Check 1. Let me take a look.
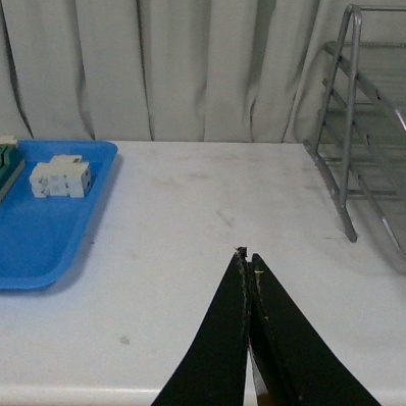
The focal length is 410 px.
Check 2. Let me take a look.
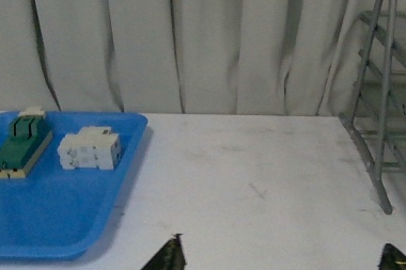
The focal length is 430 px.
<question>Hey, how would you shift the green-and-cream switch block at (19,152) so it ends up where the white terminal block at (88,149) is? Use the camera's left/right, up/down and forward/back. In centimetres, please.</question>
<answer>9.5 centimetres right, 0.3 centimetres up, 0.0 centimetres back.</answer>
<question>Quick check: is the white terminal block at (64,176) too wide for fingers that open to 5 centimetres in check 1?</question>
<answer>Yes.</answer>
